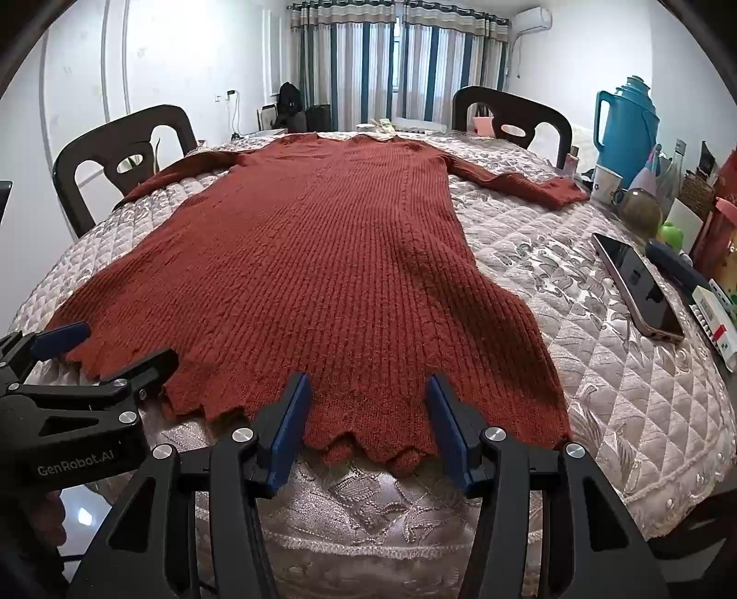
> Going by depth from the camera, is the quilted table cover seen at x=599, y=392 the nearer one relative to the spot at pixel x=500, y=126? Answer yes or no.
yes
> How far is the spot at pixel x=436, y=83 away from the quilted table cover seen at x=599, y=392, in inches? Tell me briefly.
roughly 173 inches
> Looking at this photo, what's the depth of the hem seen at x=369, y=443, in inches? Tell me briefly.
About 4 inches.
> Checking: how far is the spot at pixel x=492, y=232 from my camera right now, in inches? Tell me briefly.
Roughly 9 inches.
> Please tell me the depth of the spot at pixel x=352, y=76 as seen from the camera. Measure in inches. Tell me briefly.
I'd estimate 118 inches.
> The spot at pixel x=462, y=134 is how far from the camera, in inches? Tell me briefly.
It's about 25 inches away.
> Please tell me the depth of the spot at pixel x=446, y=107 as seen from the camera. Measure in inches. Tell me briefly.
Around 126 inches.
